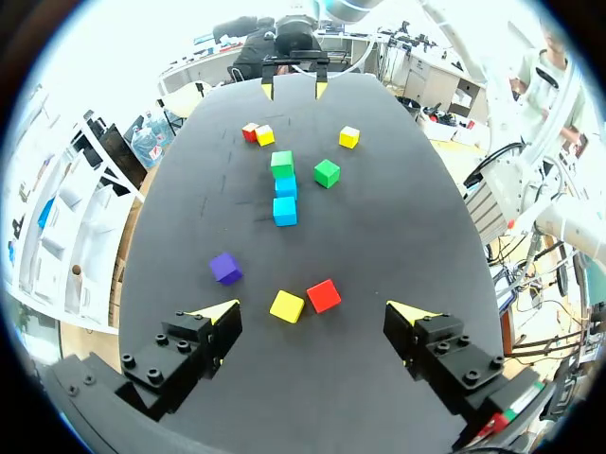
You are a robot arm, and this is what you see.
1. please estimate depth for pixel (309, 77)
around 57.4 cm
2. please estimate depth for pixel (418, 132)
around 40.7 cm
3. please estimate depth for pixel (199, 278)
around 25.6 cm
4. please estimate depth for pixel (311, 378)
around 19.5 cm
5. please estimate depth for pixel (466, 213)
around 29.7 cm
